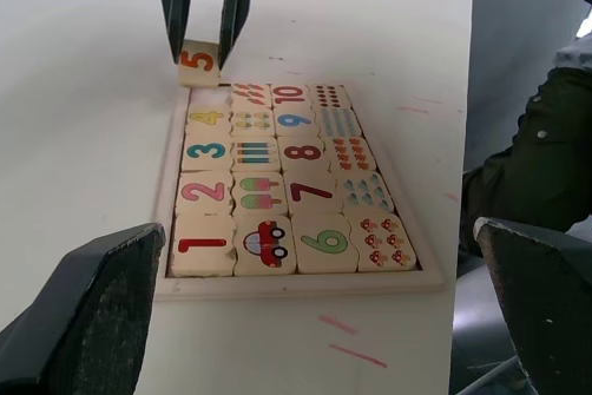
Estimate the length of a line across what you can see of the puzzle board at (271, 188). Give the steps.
Actual size ≈ 13.0 cm
Edges: (158, 192), (398, 185)
Apparent size = √((398 − 158)² + (192 − 185)²) = 240 px
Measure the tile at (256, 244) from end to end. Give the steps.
Actual size ≈ 2.7 cm
Edges: (234, 246), (293, 243)
Apparent size = √((293 − 234)² + (246 − 243)²) = 59 px
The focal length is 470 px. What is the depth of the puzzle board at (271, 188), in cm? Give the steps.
Distance = focal length × actual size ÷ apparent size = 470 × 13.0 ÷ 240 = 25.5 cm
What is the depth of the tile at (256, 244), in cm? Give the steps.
Distance = focal length × actual size ÷ apparent size = 470 × 2.7 ÷ 59 = 21.5 cm
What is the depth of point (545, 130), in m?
0.862
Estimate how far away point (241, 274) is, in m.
0.197
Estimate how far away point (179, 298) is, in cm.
18.8
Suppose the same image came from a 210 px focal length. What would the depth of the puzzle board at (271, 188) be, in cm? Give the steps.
Distance = focal length × actual size ÷ apparent size = 210 × 13.0 ÷ 240 = 11.4 cm
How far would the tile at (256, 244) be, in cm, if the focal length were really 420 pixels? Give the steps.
Distance = focal length × actual size ÷ apparent size = 420 × 2.7 ÷ 59 = 19.2 cm
